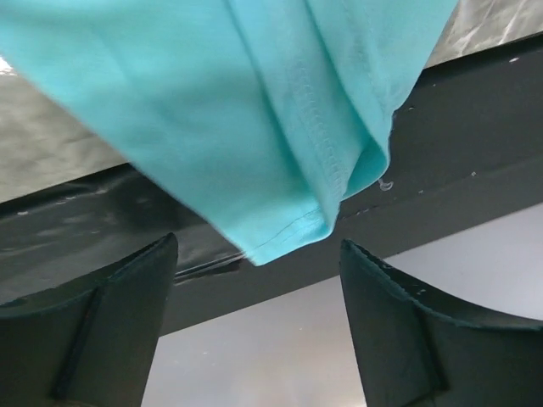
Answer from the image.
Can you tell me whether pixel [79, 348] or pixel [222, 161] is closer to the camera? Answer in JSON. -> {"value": "pixel [79, 348]"}
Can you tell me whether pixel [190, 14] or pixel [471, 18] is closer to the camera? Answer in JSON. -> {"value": "pixel [190, 14]"}
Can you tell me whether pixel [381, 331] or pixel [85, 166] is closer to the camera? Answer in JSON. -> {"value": "pixel [381, 331]"}
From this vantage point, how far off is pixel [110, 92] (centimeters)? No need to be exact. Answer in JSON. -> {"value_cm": 11}
